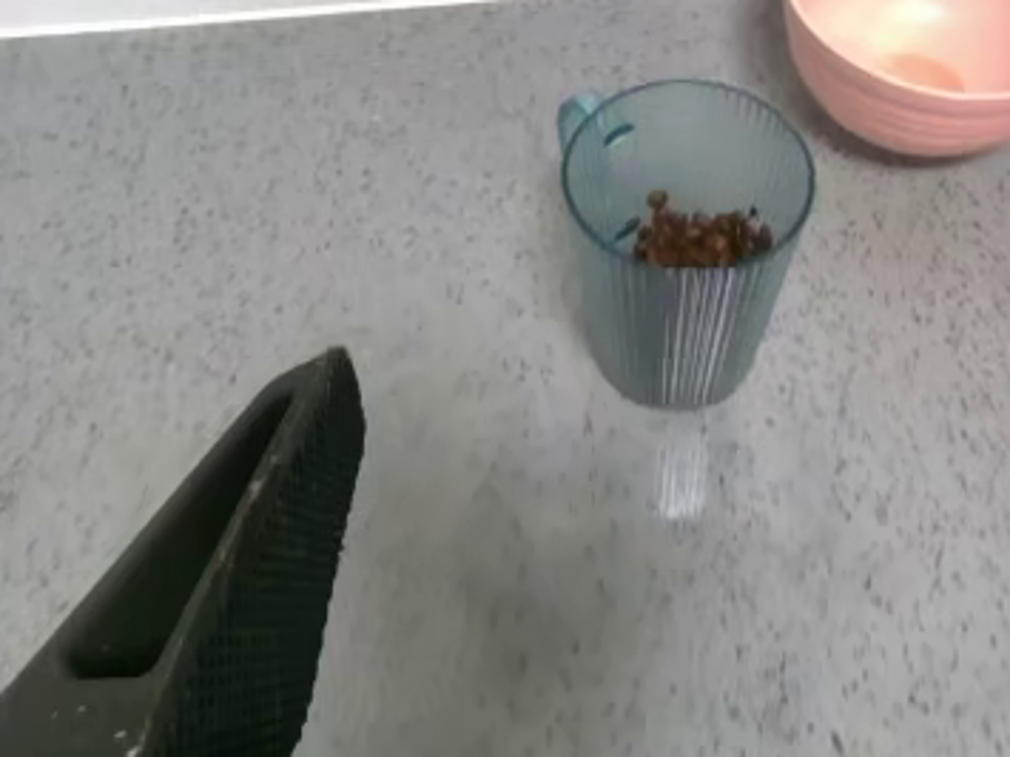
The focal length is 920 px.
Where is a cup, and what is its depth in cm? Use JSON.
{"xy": [689, 288], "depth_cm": 29.5}
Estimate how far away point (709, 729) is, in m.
0.325
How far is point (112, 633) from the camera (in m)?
0.079
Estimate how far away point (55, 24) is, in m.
0.493
